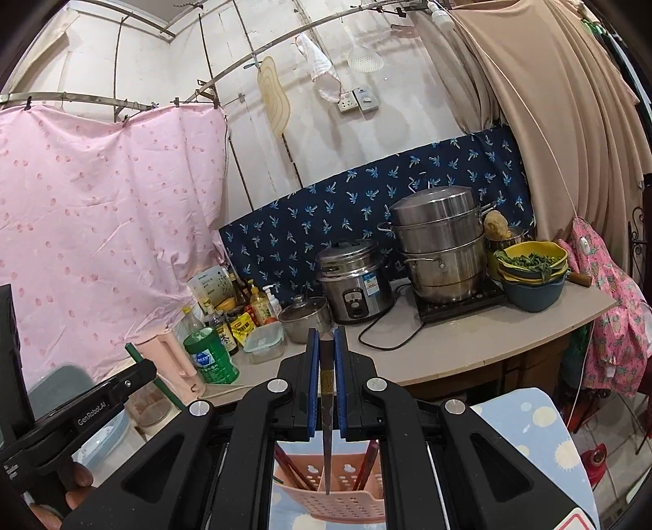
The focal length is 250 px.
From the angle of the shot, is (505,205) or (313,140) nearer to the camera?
(505,205)

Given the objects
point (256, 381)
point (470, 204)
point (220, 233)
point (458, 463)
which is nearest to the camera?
point (458, 463)

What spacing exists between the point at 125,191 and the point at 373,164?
3.219 ft

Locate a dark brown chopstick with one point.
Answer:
(326, 367)

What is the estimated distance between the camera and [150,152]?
2.563 ft

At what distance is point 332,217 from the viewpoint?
1044 millimetres

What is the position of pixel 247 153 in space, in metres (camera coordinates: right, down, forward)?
(-0.408, -0.610, 1.138)

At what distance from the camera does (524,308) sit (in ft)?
1.824

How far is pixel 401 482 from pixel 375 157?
3.809ft

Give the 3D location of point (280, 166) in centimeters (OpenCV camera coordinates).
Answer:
(-23.0, -51.8, 112.9)

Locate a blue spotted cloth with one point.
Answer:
(542, 432)

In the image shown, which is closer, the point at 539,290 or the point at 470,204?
the point at 539,290

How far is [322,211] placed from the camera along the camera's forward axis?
41.14 inches

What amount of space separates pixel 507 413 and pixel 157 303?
1.064 metres

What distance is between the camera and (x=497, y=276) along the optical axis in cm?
70.8

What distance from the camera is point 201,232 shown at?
40.69 inches

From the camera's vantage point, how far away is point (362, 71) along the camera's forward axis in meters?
0.733

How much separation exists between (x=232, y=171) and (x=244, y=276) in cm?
55.3

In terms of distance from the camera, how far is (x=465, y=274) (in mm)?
644
